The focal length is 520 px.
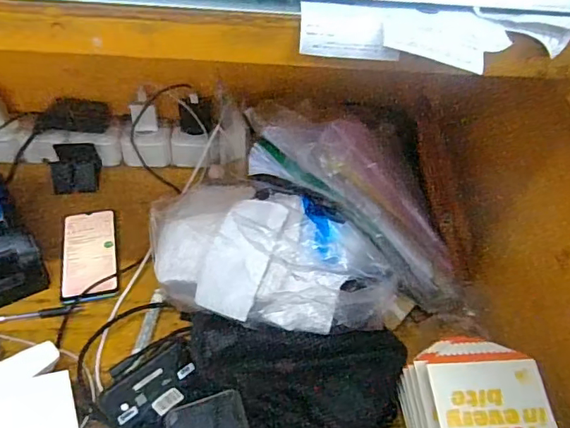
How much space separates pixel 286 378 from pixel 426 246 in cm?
25.2

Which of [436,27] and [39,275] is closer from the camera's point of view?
[436,27]

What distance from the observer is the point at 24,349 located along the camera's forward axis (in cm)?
59.9

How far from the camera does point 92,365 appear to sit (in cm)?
60.2

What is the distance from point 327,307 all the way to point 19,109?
0.61m

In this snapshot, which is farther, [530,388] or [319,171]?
[319,171]

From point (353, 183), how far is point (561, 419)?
327 mm

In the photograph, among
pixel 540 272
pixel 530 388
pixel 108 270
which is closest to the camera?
pixel 530 388

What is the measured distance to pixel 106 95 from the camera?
2.864 feet

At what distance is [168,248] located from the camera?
1.965 ft

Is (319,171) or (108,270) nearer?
(319,171)

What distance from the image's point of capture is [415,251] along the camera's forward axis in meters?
0.64

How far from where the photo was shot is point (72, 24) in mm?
394

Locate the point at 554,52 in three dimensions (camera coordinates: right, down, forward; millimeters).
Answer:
(213, -127, 409)

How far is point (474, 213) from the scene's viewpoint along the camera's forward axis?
678mm

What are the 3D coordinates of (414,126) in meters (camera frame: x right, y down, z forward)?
(0.183, -0.124, 0.730)

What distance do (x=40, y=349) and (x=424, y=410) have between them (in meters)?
0.42

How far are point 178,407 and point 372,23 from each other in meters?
0.41

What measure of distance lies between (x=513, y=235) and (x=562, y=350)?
144mm

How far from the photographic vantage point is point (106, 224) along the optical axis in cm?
75.8

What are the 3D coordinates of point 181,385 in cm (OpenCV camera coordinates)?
(-11.2, 18.5, 55.8)

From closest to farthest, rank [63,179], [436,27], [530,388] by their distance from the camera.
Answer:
[436,27], [530,388], [63,179]

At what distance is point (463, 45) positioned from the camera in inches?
15.67
